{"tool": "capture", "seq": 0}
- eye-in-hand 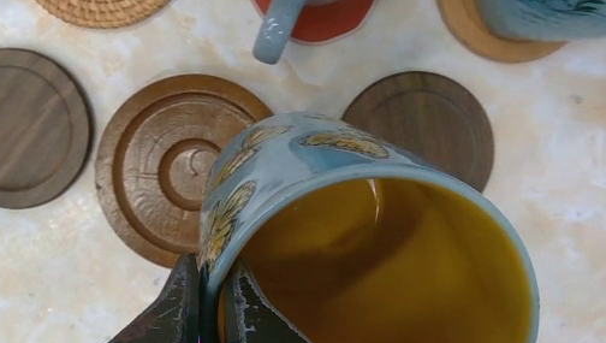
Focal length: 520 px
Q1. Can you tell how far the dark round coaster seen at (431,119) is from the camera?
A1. 30.4 cm

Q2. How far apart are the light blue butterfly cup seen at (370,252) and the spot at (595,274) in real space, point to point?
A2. 19.8 cm

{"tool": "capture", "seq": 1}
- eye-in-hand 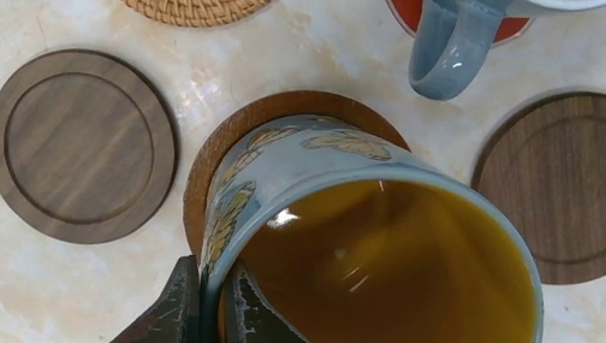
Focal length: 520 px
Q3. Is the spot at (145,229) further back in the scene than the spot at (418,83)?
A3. Yes

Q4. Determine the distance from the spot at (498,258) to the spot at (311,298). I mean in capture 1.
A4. 7.4 cm

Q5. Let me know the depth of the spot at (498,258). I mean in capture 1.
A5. 14.1 cm

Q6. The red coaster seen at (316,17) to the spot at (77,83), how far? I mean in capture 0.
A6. 13.9 cm

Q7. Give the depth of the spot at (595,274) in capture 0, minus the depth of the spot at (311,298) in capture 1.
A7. 13.4 cm

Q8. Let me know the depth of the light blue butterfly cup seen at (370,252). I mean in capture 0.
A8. 19.6 cm

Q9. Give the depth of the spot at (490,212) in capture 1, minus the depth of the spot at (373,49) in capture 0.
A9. -17.5 cm

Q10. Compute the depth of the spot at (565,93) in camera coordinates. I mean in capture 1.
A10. 25.1 cm

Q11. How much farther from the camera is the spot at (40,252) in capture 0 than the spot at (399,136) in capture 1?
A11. 4.4 cm

